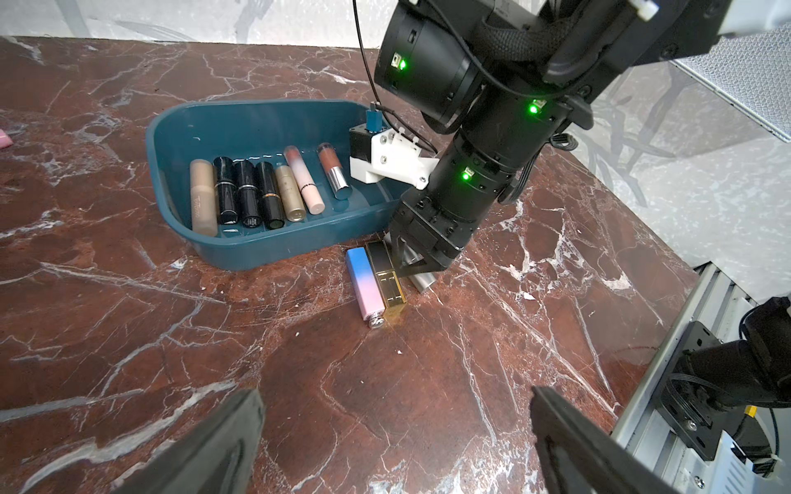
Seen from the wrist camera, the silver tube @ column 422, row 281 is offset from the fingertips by 32mm to the right.
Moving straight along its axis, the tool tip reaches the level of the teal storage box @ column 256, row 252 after 148mm.
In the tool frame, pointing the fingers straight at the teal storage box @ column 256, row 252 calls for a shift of 117mm to the left and 24mm down.
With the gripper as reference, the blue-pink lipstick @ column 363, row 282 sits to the left.
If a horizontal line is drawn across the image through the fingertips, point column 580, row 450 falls below it.
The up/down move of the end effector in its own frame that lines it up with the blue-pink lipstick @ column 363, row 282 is 69mm down.
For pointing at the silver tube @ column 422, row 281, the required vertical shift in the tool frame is down.
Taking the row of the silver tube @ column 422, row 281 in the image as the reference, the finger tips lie below it.
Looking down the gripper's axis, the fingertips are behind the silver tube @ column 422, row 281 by 193mm.
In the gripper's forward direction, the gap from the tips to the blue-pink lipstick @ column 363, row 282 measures 171mm.
